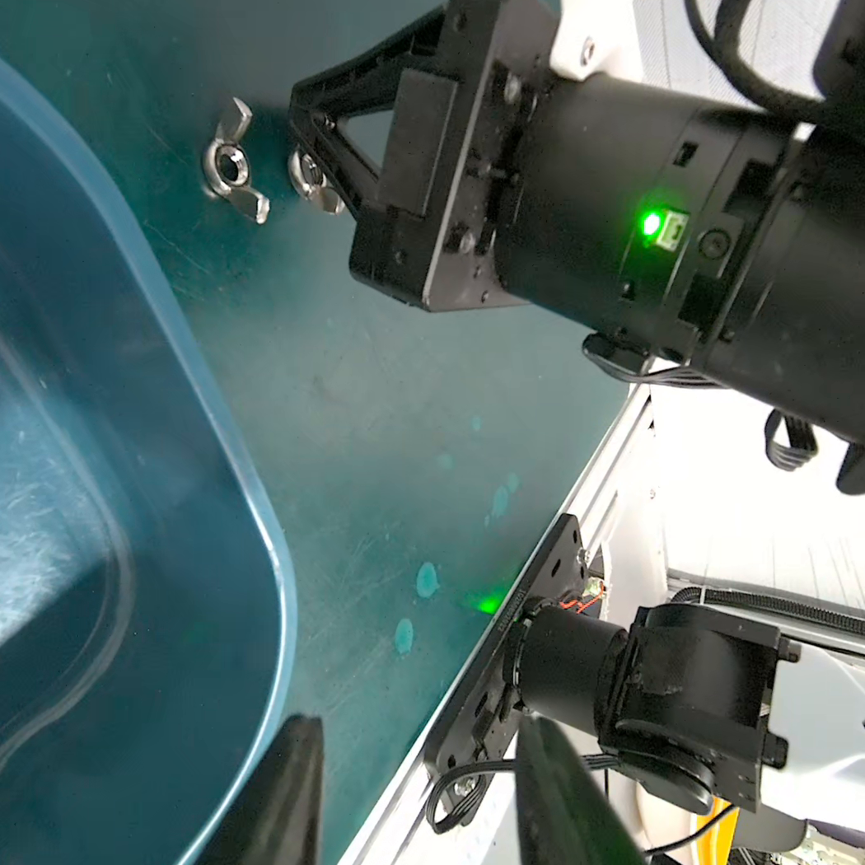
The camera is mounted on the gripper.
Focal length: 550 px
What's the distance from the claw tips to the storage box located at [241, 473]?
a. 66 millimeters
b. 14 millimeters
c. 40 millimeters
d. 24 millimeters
a. 66 millimeters

